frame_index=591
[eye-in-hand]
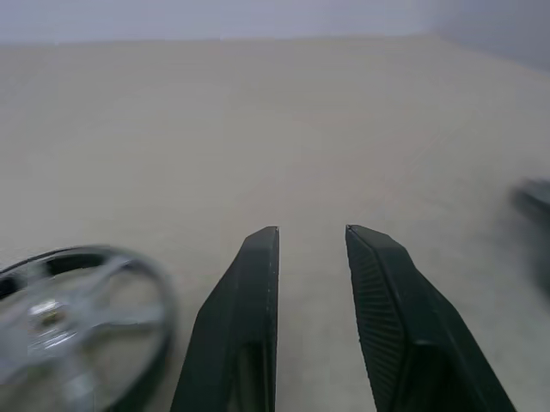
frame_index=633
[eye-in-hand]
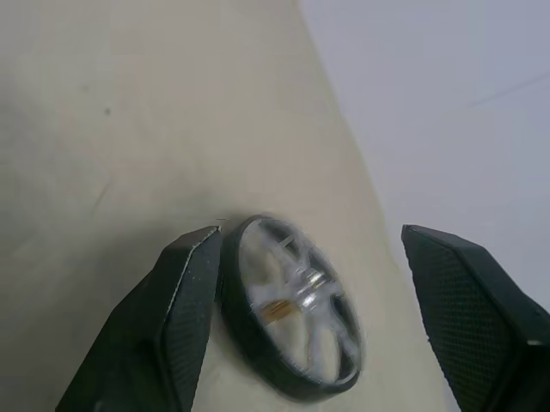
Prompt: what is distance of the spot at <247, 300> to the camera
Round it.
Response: roughly 5 inches

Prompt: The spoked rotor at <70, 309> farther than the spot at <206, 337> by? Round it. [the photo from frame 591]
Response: roughly 3 inches

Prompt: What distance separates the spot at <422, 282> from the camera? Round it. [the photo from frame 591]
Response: roughly 3 inches

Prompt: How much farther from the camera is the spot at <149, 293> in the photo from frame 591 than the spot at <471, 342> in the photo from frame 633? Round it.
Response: 3 inches

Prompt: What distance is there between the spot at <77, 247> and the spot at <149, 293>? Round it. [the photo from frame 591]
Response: roughly 2 inches

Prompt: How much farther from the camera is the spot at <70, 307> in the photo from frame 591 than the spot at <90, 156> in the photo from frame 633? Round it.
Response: 1 inch

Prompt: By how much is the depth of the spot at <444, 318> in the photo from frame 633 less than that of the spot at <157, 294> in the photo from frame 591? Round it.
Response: 3 inches

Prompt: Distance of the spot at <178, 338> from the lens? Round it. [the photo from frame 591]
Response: roughly 5 inches

